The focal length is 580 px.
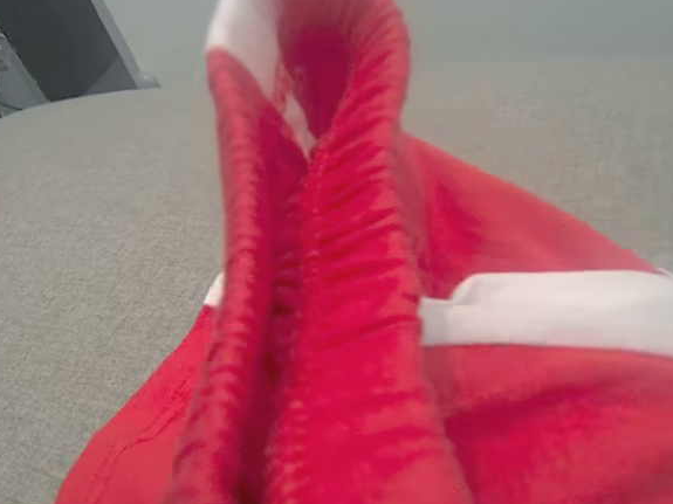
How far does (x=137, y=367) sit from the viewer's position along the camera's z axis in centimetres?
21.8

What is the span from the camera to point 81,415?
8.19 inches

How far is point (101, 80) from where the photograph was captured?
1693mm

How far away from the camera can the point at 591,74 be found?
11.99 inches

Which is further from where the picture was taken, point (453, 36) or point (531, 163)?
point (453, 36)

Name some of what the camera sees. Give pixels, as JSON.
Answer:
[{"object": "bunched waistband", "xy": [322, 305]}]

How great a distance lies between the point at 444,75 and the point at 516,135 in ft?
0.298

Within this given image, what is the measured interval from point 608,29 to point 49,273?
1.824 feet

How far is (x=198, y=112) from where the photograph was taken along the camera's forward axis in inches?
15.63

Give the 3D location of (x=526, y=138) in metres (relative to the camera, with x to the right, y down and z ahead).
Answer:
(0.085, -0.051, 0.268)

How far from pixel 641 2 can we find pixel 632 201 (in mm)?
441

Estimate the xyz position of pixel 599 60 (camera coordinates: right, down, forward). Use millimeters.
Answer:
(138, -100, 315)

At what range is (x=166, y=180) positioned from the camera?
1.073 feet

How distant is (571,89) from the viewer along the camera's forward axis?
29.5cm

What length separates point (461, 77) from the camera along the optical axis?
337mm

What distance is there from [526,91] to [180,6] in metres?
0.594
